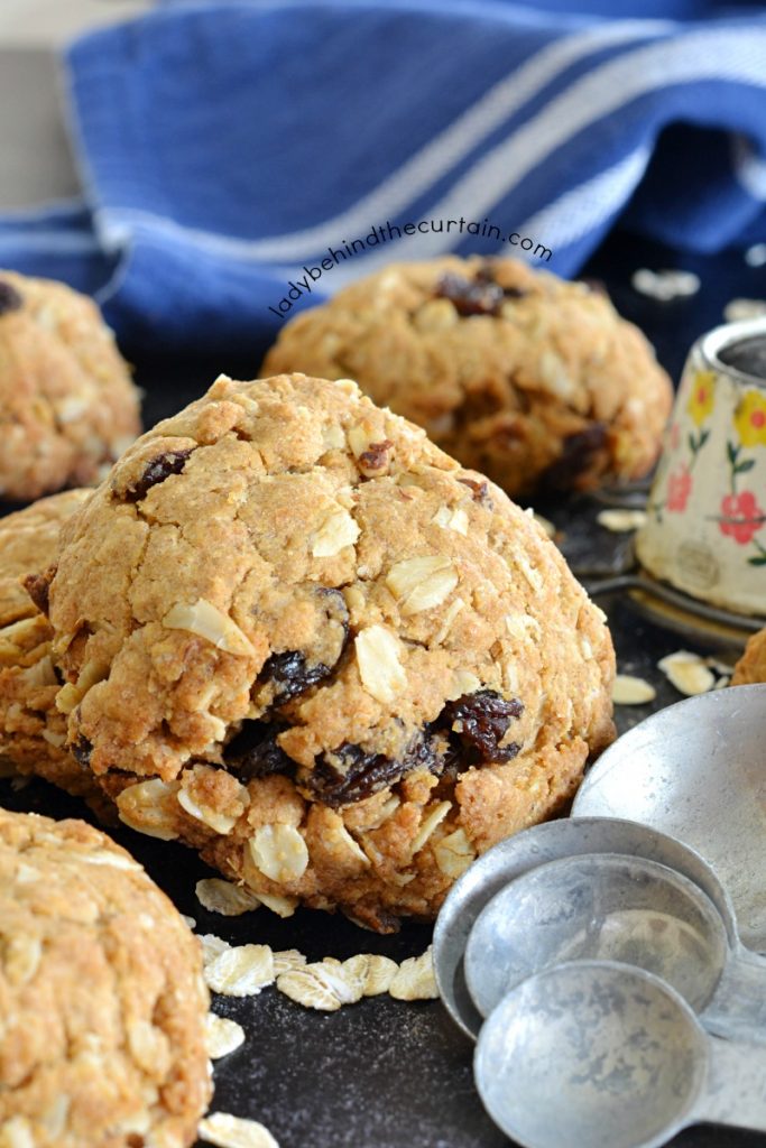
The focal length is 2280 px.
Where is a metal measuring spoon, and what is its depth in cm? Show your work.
Position in the image: (534, 857)
Edges: (433, 937), (674, 839)
Size in the image = sqrt((674 - 433)^2 + (937 - 839)^2) = 260 px
True size ≈ 3.2 cm
Distance = focal length * true size / size in the image = 2280 * 3.2 / 260 = 28.1 cm
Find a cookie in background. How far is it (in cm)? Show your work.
Position in the image: (494, 368)
Edges: (297, 316), (663, 423)
Size in the image = sqrt((663 - 297)^2 + (423 - 316)^2) = 381 px
True size ≈ 6.6 cm
Distance = focal length * true size / size in the image = 2280 * 6.6 / 381 = 39.5 cm
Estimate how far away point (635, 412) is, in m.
0.401
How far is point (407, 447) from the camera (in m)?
0.294
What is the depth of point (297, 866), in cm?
27.7
